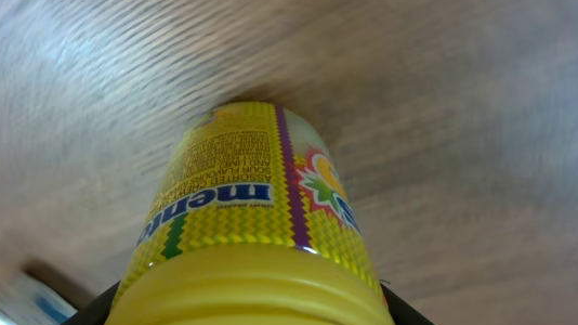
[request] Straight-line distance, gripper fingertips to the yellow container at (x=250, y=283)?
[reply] ~4.1 centimeters
